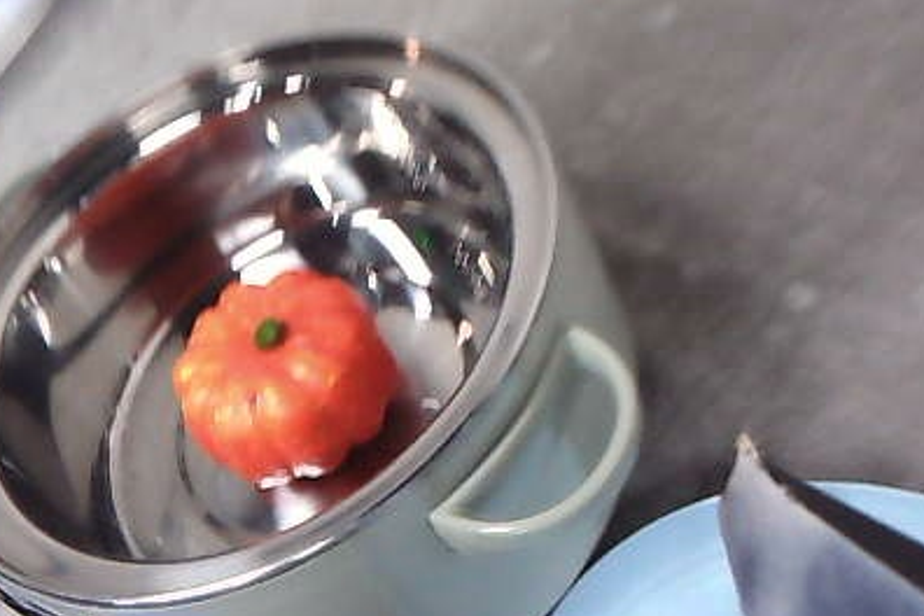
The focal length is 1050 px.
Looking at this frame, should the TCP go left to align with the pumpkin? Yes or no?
Yes

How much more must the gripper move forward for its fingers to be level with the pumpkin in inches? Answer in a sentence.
Along the tool axis, the pumpkin sits beyond the tool tip by 8.3 in.

